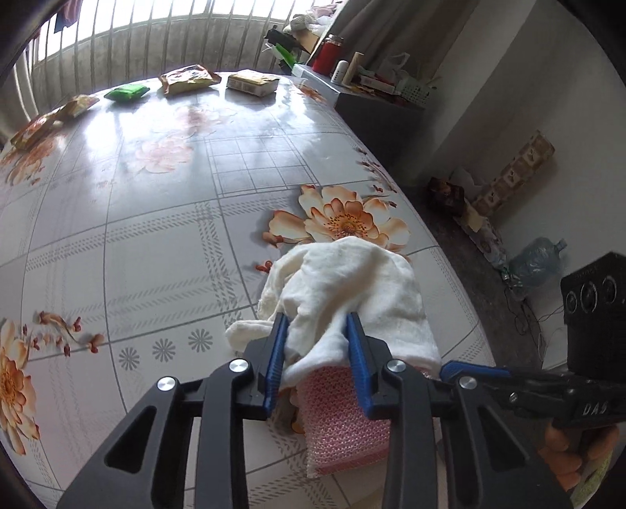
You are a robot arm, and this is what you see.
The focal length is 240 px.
How much distance separates the camera from the boxy pack seen at (252, 81)? Answer: 11.5 inches.
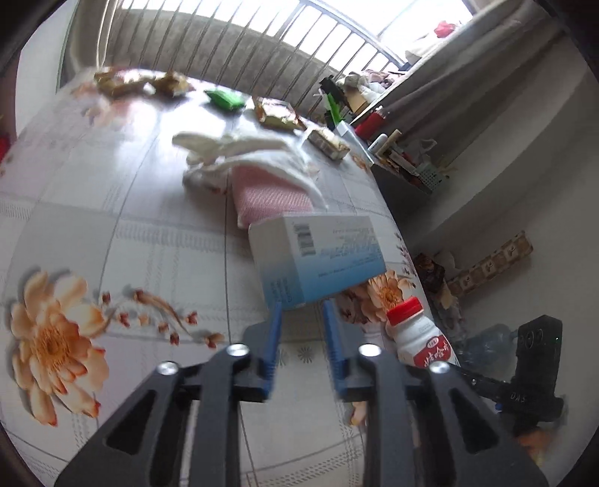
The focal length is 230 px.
How much distance separates the camera from the spot at (110, 294)? Answer: 4.7 inches.
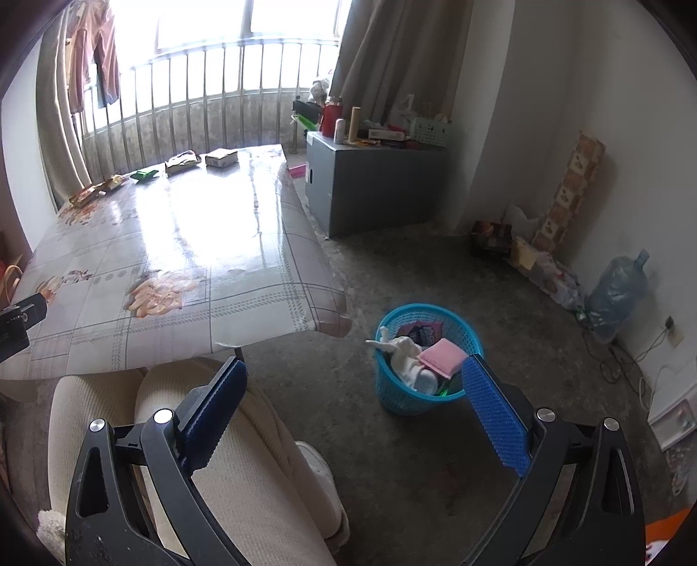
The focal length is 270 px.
How much distance separates the camera from the table seen at (244, 279)? Answer: 10.6 inches.
